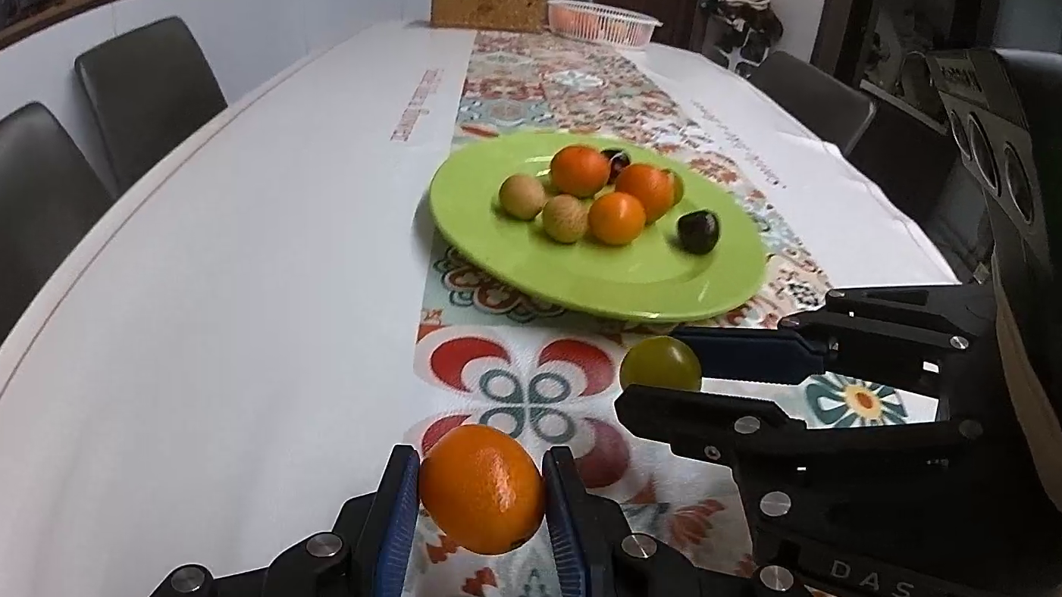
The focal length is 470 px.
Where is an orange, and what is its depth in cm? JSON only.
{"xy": [483, 489], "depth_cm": 10.3}
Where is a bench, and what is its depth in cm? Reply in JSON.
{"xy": [221, 296], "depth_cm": 23.6}
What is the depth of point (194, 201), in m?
0.31
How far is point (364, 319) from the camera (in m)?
0.23
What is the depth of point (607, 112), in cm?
48.0
